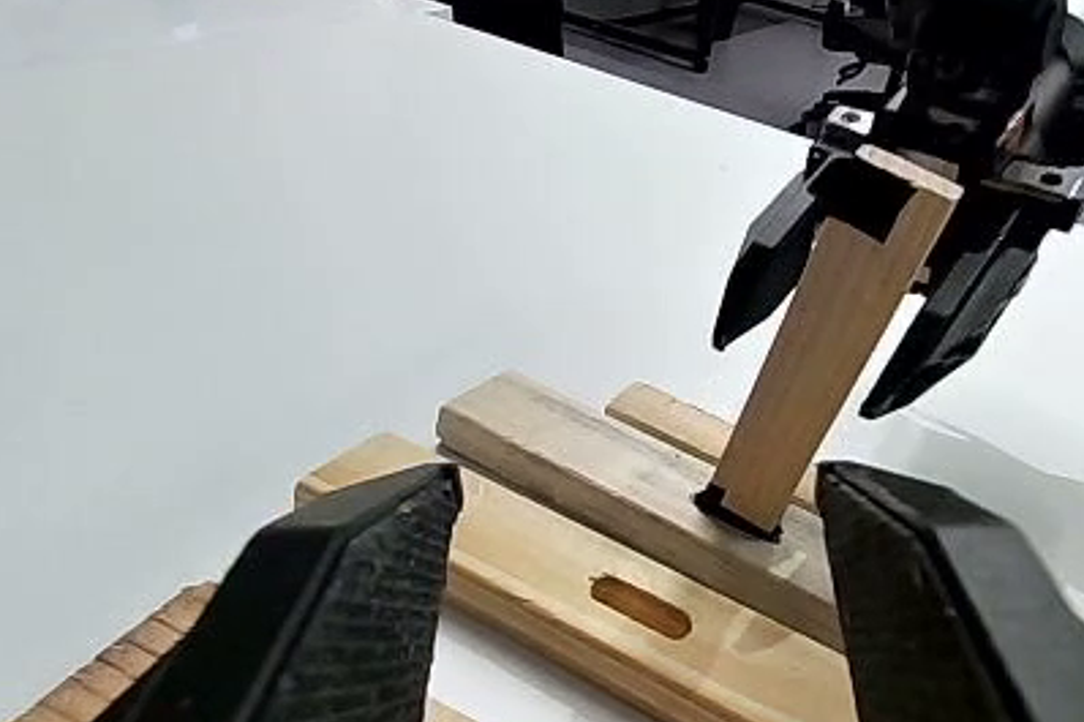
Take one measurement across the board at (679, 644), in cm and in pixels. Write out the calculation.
Real span ≈ 3.9 cm
Endpoints: (643, 709), (710, 590)
Apparent span = sqrt((710 - 643)^2 + (709 - 590)^2) = 137 px
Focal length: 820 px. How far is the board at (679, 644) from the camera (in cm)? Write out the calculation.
Depth = focal length * real span / apparent span = 820 * 3.9 / 137 = 23.3 cm
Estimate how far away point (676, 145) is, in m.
0.603
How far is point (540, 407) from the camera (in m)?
0.294
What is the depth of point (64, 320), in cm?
33.0
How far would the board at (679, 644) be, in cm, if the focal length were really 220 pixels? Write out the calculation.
Depth = focal length * real span / apparent span = 220 * 3.9 / 137 = 6.3 cm
